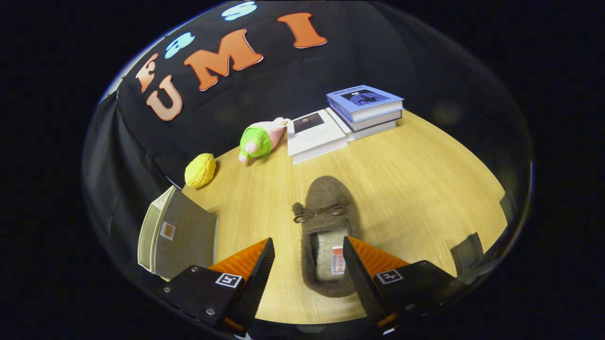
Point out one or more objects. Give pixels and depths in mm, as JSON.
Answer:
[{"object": "brown fuzzy slipper", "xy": [326, 212], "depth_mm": 195}, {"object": "grey storage box", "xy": [182, 233], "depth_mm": 231}, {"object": "yellow plush toy", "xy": [200, 170], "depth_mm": 525}]

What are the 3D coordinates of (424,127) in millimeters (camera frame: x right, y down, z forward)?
(336, -159, 326)

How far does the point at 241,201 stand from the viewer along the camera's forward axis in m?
0.41

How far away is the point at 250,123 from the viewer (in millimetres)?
731

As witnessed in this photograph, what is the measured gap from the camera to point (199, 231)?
290mm

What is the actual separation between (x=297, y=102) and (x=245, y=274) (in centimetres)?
76.8

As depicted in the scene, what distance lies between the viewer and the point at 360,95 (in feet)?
1.31

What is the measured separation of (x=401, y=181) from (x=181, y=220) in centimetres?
47.8

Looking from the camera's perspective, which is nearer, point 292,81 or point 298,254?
point 298,254

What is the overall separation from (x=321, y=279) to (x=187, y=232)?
0.30 meters

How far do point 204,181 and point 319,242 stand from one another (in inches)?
22.53

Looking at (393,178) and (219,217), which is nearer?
(393,178)

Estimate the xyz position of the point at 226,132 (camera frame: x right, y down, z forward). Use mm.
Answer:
(-449, -276, 750)

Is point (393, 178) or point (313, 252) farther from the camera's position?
point (393, 178)

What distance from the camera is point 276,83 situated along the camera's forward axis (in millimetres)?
588

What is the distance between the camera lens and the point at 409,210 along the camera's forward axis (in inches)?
8.51

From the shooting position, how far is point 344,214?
0.19 m

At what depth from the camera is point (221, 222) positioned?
14.96 inches
